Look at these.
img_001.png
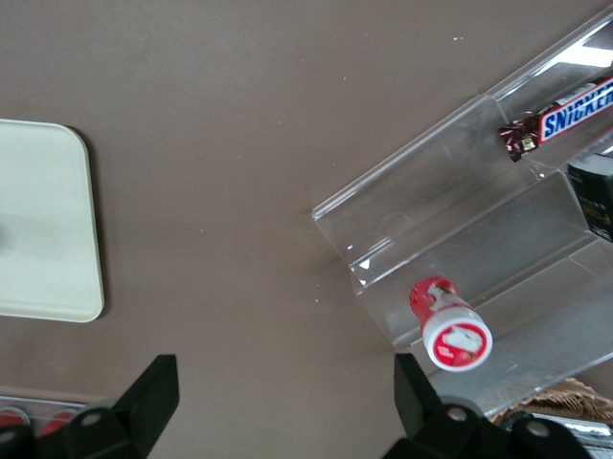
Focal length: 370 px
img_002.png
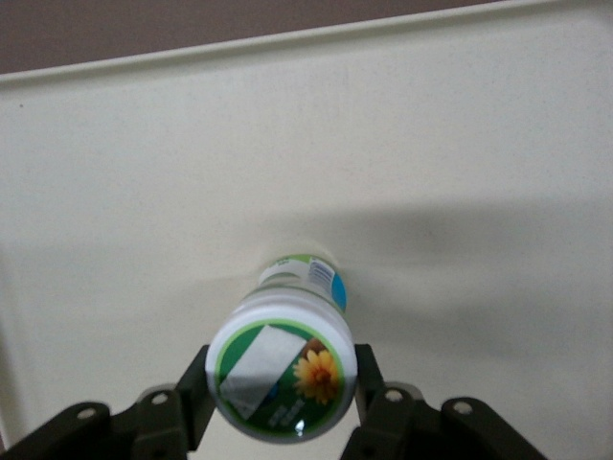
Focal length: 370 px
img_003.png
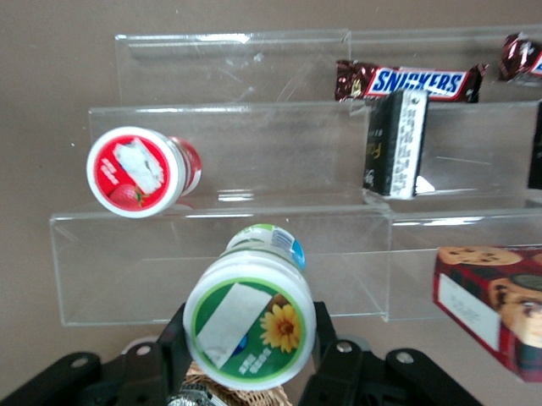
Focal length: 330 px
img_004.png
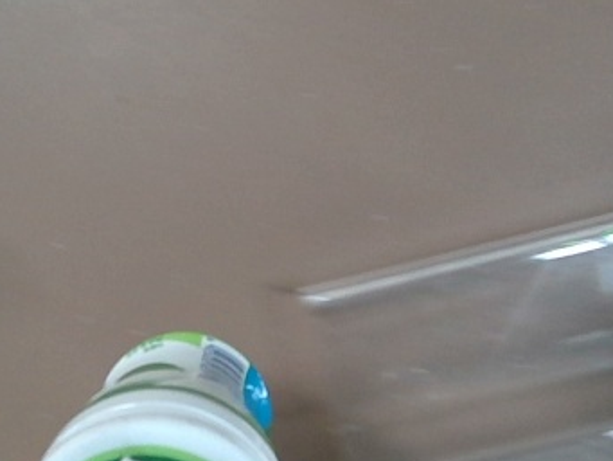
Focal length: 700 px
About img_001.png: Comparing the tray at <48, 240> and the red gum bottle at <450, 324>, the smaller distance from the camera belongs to the red gum bottle.
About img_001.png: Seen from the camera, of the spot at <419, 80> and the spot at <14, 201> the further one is the spot at <14, 201>.
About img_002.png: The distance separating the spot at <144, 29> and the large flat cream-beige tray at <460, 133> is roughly 177 mm.
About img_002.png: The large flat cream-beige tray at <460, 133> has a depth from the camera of 191 mm.
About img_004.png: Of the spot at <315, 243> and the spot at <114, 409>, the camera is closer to the spot at <114, 409>.
